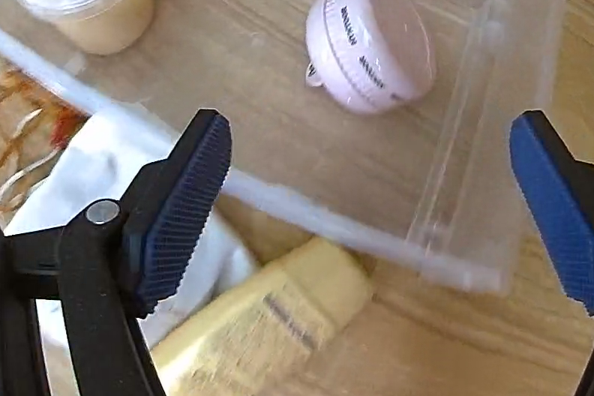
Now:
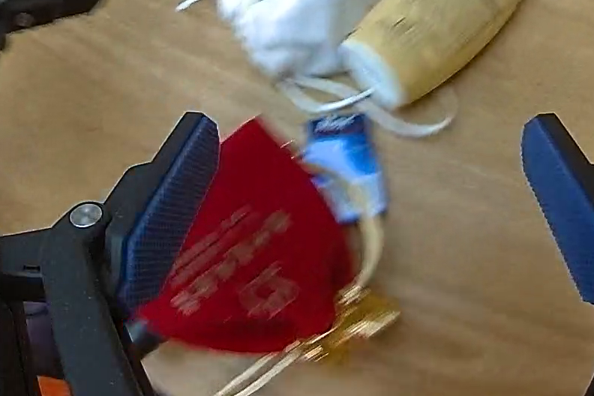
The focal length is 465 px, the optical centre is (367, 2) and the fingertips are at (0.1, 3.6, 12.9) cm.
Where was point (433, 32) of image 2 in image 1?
[233, 381]
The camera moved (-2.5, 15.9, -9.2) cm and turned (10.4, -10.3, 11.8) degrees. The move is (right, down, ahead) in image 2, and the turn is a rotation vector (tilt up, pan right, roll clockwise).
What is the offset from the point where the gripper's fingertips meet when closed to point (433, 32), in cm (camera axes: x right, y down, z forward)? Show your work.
Same point in image 1: (233, 381)
Lens distortion: too large to triangulate
Depth ≈ 19.6 cm
Right of the camera = (x - centre x) · depth / focal length = (433 - 367) · 19.6 / 465 = 2.8 cm
Down from the camera = (y - centre y) · depth / focal length = (32 - 2) · 19.6 / 465 = 1.3 cm
Offset = (right, down, depth) - fingertips = (2.8, 1.3, 19.6) - (0.1, 3.6, 12.9) = (2.7, -2.3, 6.7) cm
If I closed now, would that point be between the fingertips? no
